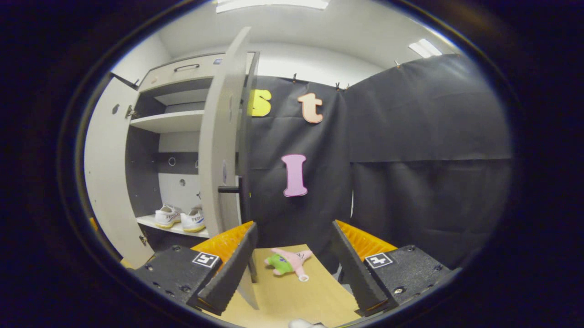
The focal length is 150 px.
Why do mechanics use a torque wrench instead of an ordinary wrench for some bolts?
A torque wrench lets them tighten a bolt to a set torque, so it is neither too loose nor too tight.

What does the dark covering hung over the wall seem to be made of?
Black fabric or sheeting

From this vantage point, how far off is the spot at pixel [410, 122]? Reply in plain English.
Somewhere near 546 millimeters.

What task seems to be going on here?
The gripper seems to be reaching toward the pink and green item on the wooden surface, perhaps to pick it up.

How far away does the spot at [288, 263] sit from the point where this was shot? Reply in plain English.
Close to 557 millimeters.

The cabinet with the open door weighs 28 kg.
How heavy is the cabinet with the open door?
The cabinet weighs 28 kg.

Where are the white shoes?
On a low shelf in the cabinet

